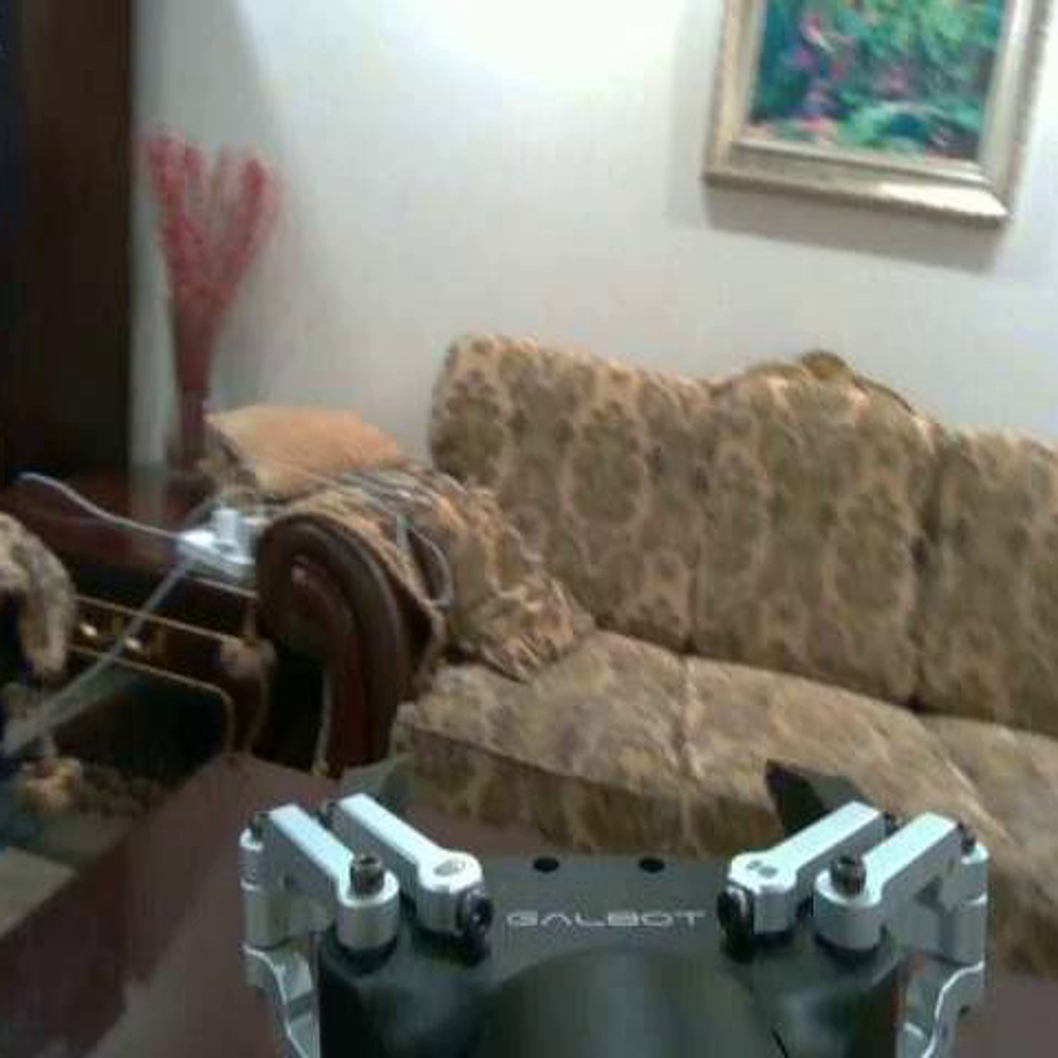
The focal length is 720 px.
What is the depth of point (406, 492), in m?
1.564
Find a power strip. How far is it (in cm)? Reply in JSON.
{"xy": [221, 545], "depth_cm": 155.9}
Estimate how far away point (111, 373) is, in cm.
235.4
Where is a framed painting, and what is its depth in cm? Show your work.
Pixel: (862, 100)
Edge pixels: (719, 74), (1025, 113)
Size in pixels = √((1025 − 719)² + (113 − 74)²) = 308 px
Real size ≈ 78.3 cm
Distance = focal length × real size ÷ size in pixels = 720 × 78.3 ÷ 308 = 183.0 cm
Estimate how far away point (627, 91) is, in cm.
203.4
